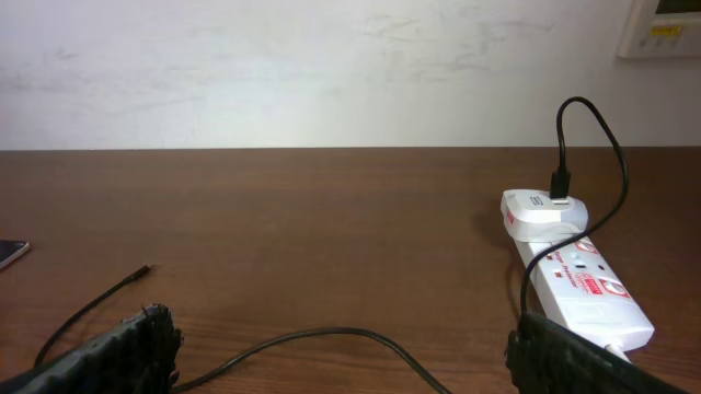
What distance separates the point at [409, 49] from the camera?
approximately 53.8 cm

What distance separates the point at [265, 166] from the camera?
approximately 57.8 cm

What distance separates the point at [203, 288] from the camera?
approximately 34.9 cm

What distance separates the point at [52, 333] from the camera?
approximately 31.1 cm

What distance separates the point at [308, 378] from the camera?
approximately 26.3 cm

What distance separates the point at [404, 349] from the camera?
approximately 27.8 cm

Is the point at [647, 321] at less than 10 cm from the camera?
no

